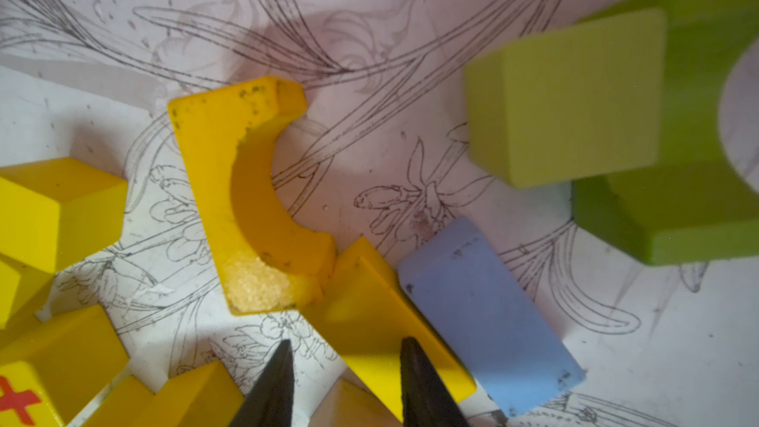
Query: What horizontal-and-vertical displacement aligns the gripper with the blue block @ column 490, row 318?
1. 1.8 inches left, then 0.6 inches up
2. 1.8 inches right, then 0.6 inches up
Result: 2
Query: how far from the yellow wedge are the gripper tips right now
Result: 0.7 inches
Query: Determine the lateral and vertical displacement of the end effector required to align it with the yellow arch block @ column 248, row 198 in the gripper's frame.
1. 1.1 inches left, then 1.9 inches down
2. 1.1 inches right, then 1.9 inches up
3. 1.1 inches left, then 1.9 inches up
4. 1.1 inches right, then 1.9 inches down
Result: 3
